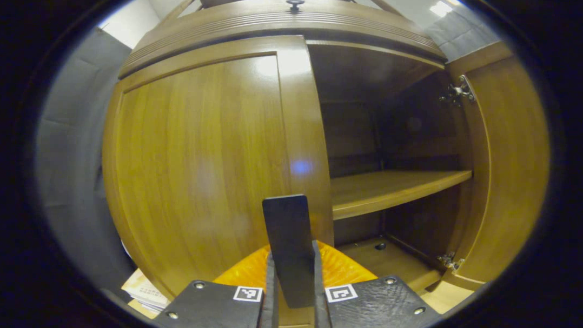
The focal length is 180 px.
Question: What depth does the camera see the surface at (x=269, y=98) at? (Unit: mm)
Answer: About 149mm from the camera.

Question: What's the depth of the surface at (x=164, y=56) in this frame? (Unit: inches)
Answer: 5.6in from the camera.

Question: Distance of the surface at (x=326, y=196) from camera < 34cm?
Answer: Yes.

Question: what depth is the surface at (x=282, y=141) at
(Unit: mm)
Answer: 150mm.

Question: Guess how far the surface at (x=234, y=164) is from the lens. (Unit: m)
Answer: 0.146m, roughly.

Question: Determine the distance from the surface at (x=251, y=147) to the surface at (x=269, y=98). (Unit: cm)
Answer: That's roughly 5.4cm.

